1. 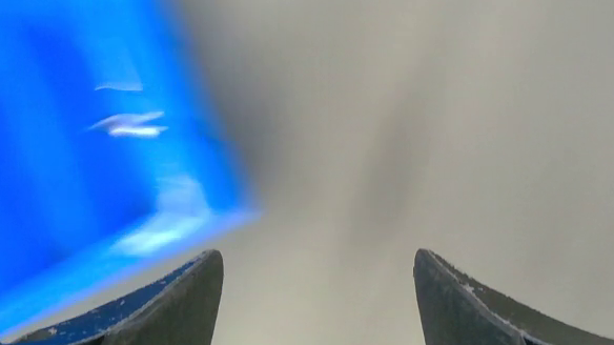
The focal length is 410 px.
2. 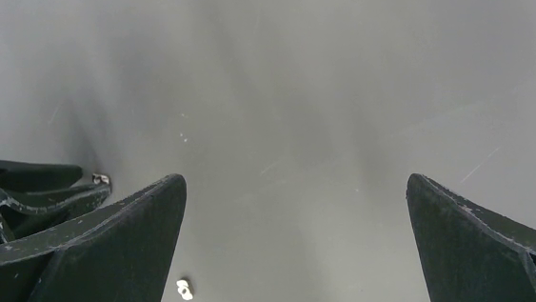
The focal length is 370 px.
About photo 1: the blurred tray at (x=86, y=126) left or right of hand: Left
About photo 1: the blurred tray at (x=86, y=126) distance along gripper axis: 16 centimetres
